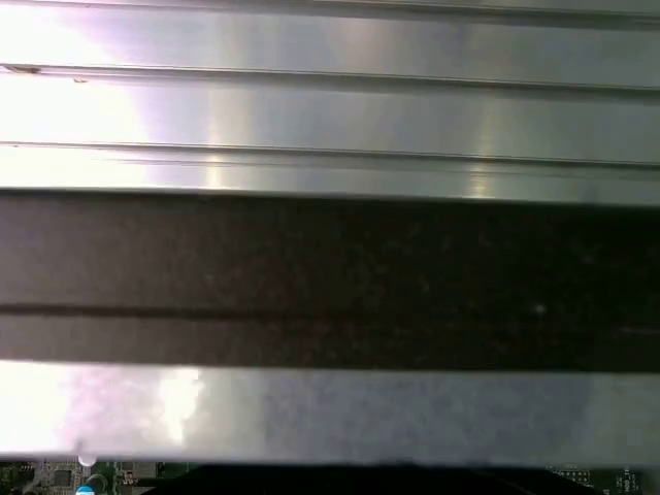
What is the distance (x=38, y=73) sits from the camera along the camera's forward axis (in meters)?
0.209

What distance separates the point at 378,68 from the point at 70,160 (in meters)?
0.167

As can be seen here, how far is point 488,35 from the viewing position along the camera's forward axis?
211mm

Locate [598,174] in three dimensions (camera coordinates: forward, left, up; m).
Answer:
(0.217, -0.144, 0.042)

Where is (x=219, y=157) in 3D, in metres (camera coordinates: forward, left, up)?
(0.212, 0.058, 0.050)

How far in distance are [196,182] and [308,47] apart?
0.090m

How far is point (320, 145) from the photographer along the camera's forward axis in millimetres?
210

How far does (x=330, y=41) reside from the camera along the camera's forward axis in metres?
0.209

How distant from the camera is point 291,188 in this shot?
213 millimetres

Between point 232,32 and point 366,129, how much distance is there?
0.085 m

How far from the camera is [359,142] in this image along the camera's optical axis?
21.0 centimetres

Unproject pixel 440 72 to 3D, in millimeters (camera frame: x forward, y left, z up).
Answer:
(210, -57, 93)

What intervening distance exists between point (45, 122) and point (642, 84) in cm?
31.2

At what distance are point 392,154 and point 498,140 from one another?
0.056 metres

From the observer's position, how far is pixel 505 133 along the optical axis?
0.211 meters

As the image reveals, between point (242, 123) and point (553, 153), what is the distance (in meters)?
0.162

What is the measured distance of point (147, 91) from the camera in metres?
0.210

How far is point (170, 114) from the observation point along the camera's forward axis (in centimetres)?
21.0
